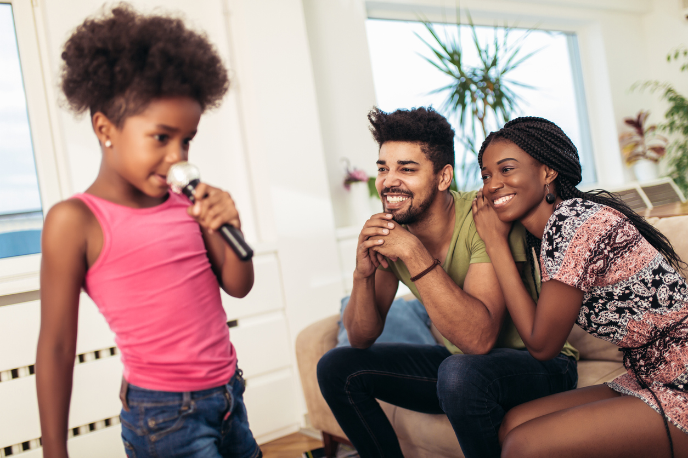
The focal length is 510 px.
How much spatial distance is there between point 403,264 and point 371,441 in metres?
0.57

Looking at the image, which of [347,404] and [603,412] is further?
[347,404]

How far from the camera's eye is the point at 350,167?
10.7ft

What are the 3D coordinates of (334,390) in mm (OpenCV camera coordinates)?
(-31, 521, 1625)

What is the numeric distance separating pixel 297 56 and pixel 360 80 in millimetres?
663

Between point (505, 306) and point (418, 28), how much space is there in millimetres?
3054

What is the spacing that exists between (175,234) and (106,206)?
0.12m

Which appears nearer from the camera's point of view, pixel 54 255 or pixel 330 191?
pixel 54 255

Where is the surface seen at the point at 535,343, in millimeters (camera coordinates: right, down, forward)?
(464, 279, 1227)

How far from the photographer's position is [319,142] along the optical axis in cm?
283

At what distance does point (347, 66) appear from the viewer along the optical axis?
3309 millimetres

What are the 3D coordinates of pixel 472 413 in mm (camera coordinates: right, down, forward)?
(328, 473, 1295)

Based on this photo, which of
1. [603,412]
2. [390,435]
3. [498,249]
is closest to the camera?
[603,412]

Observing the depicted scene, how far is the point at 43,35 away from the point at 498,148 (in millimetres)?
2223

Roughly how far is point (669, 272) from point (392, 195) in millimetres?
758

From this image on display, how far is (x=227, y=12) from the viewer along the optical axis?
2.72m

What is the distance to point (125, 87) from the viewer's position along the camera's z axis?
777 millimetres

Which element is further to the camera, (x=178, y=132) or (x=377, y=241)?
(x=377, y=241)

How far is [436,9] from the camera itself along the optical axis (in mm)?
3943

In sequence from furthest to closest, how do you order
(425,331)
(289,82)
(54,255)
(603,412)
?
1. (289,82)
2. (425,331)
3. (603,412)
4. (54,255)

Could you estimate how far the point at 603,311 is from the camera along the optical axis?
1.22 m

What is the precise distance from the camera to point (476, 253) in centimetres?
148

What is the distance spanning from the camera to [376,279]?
5.59 feet
